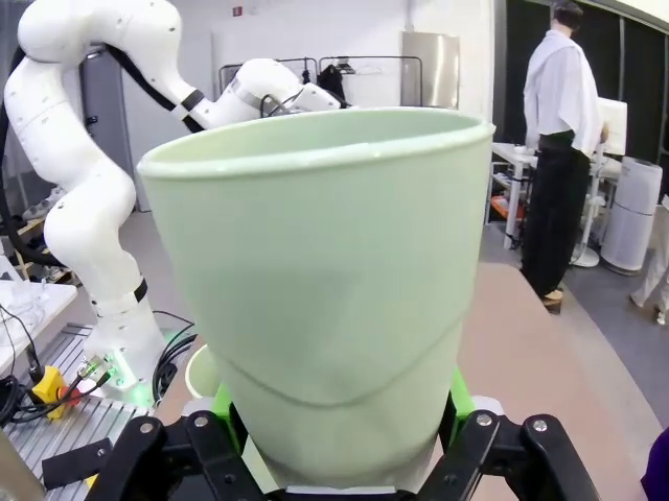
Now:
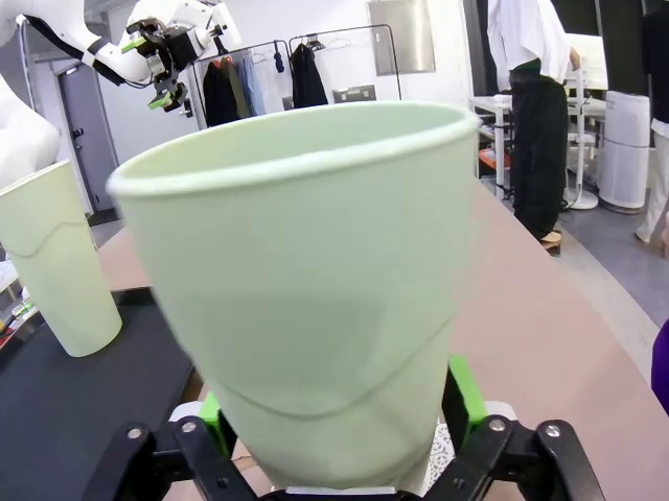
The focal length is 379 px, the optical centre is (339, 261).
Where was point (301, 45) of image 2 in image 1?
[331, 66]
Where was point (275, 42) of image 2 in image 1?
[305, 59]
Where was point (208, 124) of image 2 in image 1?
hidden
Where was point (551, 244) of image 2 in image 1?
[552, 302]
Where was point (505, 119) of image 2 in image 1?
[524, 173]
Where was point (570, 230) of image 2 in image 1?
[570, 287]
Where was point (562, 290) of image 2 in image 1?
[612, 436]
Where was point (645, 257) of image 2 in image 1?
[637, 321]
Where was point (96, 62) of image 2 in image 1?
[188, 118]
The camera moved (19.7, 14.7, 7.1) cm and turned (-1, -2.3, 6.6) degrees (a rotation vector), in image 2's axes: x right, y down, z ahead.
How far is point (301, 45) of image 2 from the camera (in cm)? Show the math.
In image 1: (331, 66)
Lens distortion: too large to triangulate
Depth by eye: about 314.9 cm
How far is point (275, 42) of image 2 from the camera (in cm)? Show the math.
In image 1: (305, 59)
Lens distortion: too large to triangulate
Depth by eye: about 319.3 cm
